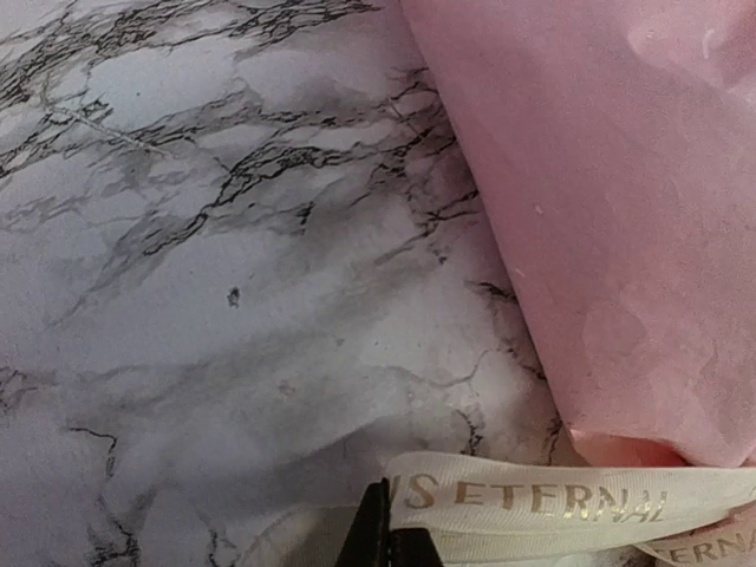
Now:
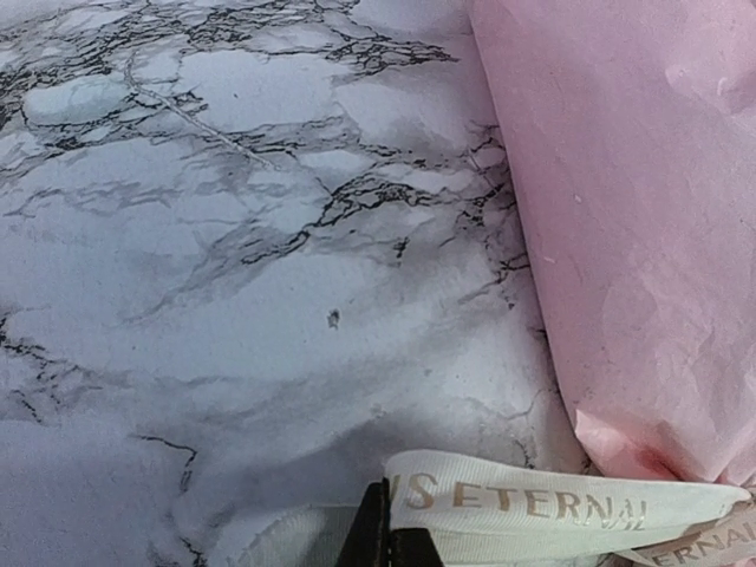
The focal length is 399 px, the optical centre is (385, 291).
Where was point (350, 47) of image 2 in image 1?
[256, 19]
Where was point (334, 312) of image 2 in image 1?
[234, 290]
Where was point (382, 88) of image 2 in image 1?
[289, 53]
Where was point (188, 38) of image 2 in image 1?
[96, 48]
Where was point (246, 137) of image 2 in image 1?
[147, 132]
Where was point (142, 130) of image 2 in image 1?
[55, 147]
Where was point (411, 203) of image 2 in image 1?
[317, 165]
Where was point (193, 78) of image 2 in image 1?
[100, 86]
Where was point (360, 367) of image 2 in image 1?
[264, 344]
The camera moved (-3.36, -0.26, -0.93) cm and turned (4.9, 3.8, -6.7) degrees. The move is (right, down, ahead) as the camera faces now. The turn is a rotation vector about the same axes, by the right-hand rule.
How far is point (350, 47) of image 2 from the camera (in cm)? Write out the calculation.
Same point in image 1: (256, 19)
Lens distortion: too large to triangulate
Estimated depth ~ 14.5 cm
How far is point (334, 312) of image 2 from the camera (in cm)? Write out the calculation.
Same point in image 1: (234, 290)
Lens distortion: small
Corrected for the turn = (234, 290) rotated by (-4.9, -3.8, 6.7) degrees = (202, 305)
Disparity in x = 202 - 334 = -132 px
Pixels from centre = 202 - 385 = -183 px
Depth = (focal length * move right - pixels from centre * move ahead) / disparity = (399 * (-3.36) - (-183) * (-0.93)) / (-132) = (-1340.64 - 170.19) / (-132) = -1510.83 / (-132) = 11.4 cm
